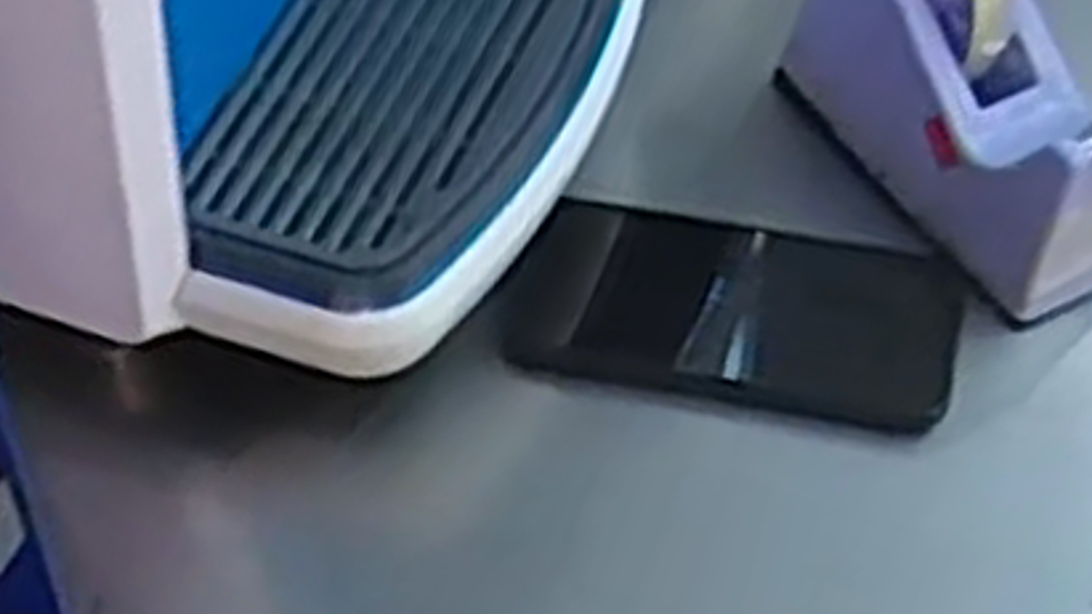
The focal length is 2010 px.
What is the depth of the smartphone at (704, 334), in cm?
77.6
